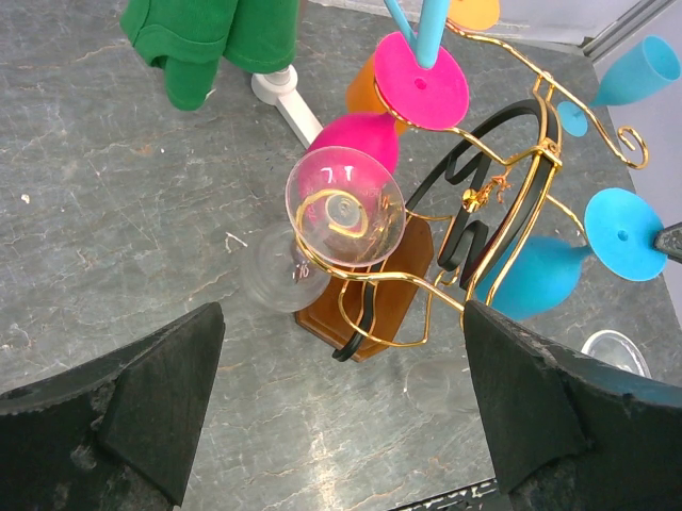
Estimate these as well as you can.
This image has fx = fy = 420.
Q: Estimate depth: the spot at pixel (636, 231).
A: Around 324 mm
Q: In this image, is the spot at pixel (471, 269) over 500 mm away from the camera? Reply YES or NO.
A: NO
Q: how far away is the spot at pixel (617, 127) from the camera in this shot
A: Around 816 mm
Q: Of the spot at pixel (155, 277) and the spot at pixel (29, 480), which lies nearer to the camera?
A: The spot at pixel (29, 480)
